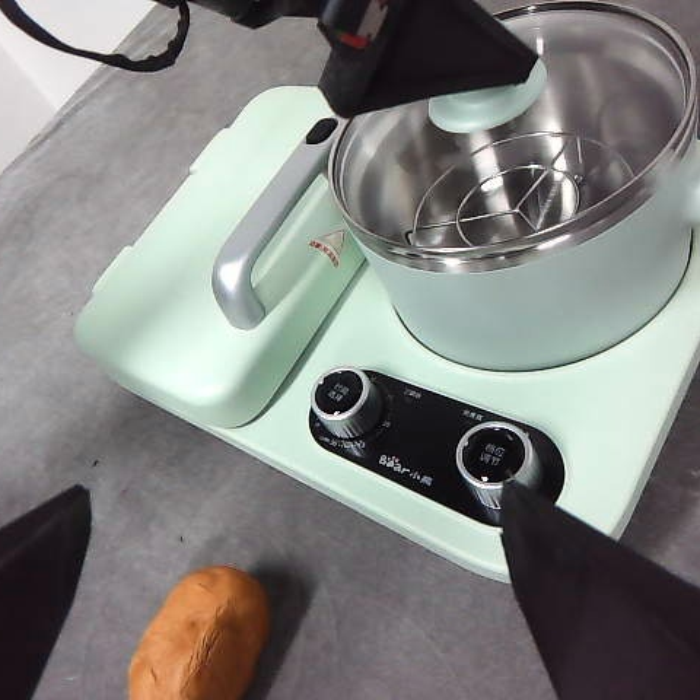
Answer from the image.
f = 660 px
[request] Does reaching the potato mean moving the hand left or right? Answer in a sentence.
[reply] That's left.
[request] By how much should the gripper move forward to bring its tips level with the potato? Give it in inches. Tell me briefly.
[reply] Approximately 5.8 inches.
[request] Which vertical way does the arm shift, in its camera's picture, to aim straight at the potato? Answer in a sentence.
[reply] Move down in the image.
